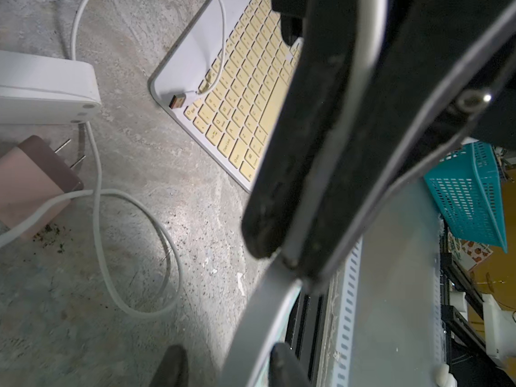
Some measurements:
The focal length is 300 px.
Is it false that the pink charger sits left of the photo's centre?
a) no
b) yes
a)
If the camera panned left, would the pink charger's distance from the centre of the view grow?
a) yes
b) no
b)
